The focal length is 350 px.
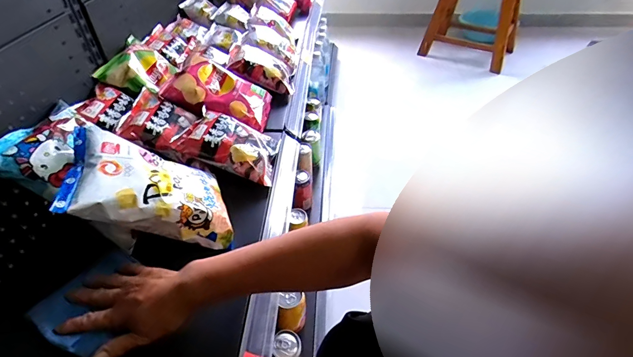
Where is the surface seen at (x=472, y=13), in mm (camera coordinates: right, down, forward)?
(1072, -1132, 2409)

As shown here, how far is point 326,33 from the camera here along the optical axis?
1.588 m

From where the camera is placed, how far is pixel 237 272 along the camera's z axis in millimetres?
396

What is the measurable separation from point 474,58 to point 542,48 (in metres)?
0.356

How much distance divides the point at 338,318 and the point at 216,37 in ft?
2.606

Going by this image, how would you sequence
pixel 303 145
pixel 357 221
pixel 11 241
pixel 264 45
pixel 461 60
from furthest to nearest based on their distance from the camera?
pixel 461 60, pixel 303 145, pixel 264 45, pixel 11 241, pixel 357 221

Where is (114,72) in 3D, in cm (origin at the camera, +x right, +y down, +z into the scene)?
(-38.9, -20.4, 67.4)

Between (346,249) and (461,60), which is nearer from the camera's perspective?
(346,249)

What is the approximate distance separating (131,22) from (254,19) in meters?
0.362

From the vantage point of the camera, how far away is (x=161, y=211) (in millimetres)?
461

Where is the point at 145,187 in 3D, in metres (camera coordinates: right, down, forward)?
(-0.221, 0.011, 0.451)

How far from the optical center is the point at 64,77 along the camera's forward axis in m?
0.588

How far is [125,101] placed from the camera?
2.179 feet

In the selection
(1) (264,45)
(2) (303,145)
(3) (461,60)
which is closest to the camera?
(1) (264,45)

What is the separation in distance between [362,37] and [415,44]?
352 mm

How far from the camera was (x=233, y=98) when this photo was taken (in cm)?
72.9

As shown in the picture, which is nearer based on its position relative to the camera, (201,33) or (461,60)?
(201,33)

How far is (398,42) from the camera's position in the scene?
7.267 ft

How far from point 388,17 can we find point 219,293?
7.216 ft

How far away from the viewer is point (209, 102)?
2.343ft

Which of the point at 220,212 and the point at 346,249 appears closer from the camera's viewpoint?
the point at 346,249

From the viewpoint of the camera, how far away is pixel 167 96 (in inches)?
26.57

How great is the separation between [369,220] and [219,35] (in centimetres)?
80.5
